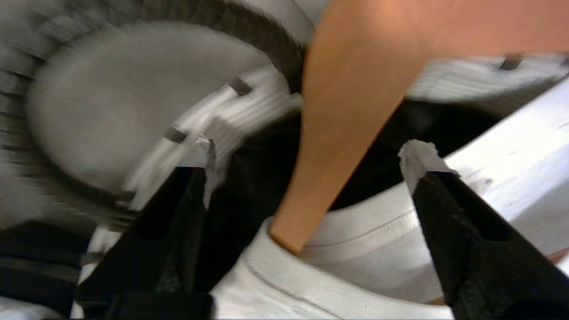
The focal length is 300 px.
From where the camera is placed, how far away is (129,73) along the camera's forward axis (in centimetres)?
43.2

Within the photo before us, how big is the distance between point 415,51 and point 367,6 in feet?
0.07

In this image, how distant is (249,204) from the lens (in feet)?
0.56

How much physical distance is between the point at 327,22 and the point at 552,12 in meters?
0.07

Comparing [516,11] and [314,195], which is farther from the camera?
[314,195]

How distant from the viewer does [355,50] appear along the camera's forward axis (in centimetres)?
9.4

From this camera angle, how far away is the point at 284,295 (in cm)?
14.3

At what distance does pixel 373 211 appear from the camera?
148mm

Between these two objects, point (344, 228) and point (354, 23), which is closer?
point (354, 23)

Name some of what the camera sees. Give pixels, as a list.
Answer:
- wooden hanger (348, 107)

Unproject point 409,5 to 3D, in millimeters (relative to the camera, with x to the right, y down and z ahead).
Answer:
(36, -45, 86)

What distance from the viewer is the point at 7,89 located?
0.264 feet

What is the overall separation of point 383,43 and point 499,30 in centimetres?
3.4

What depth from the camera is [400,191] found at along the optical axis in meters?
0.15

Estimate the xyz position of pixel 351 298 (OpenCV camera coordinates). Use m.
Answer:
(0.032, 0.066, 0.143)

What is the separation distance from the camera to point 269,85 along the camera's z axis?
0.406ft

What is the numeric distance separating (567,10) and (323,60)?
0.239ft

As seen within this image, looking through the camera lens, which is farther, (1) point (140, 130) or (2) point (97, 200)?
(1) point (140, 130)
